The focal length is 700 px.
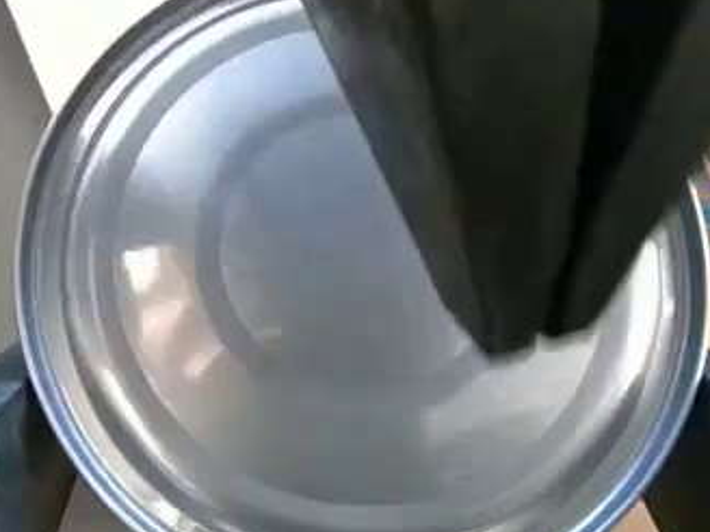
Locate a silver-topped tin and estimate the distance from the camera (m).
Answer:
(234, 303), 0.096 m

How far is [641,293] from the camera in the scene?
3.51 inches

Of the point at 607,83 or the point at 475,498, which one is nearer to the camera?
the point at 607,83

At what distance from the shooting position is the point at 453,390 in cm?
9.4

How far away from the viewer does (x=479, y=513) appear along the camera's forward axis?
91 mm

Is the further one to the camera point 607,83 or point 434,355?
point 434,355

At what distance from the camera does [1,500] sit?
74 millimetres

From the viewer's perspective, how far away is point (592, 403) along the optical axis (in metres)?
0.091

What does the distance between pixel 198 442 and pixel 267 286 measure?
0.074 ft

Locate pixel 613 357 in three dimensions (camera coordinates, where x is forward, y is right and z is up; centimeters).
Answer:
(9.0, 3.1, -1.1)

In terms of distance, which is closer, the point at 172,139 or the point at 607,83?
the point at 607,83

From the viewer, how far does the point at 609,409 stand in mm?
91

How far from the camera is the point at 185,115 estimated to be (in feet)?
0.318

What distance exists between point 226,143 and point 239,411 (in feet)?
0.122

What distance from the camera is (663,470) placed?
92mm

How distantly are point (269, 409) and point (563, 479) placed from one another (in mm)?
38

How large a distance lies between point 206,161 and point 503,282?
0.052 m

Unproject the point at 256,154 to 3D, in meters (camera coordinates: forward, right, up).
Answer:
(0.099, -0.014, 0.016)
